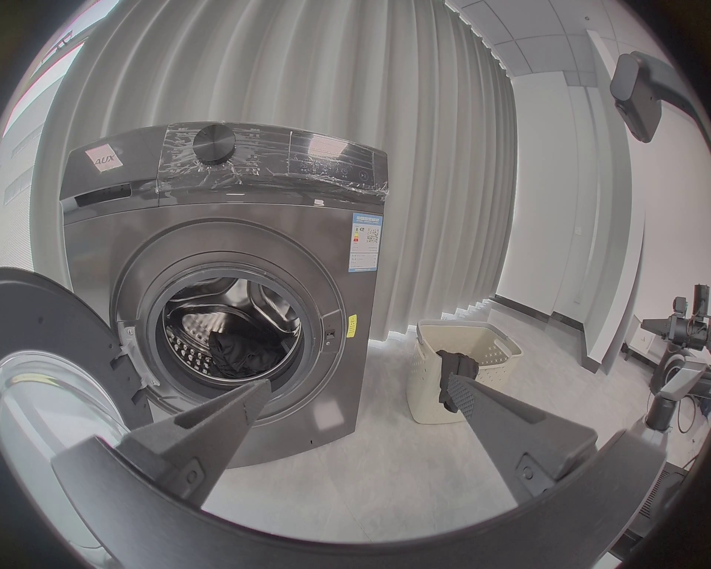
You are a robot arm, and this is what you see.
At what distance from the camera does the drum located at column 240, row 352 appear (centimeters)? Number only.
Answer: 47
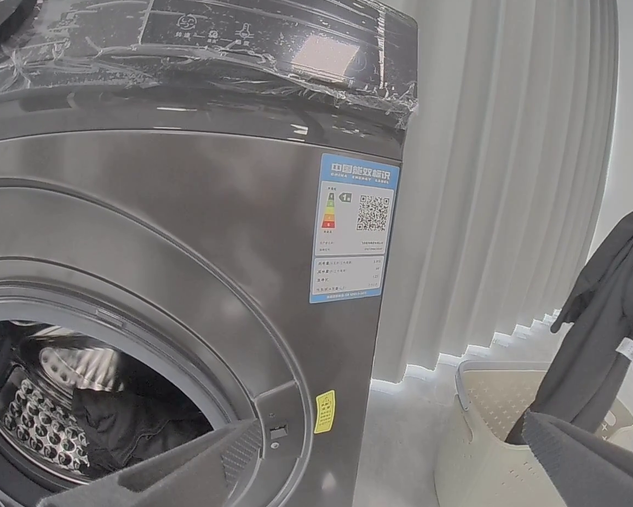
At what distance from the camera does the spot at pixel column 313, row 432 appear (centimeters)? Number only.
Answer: 26
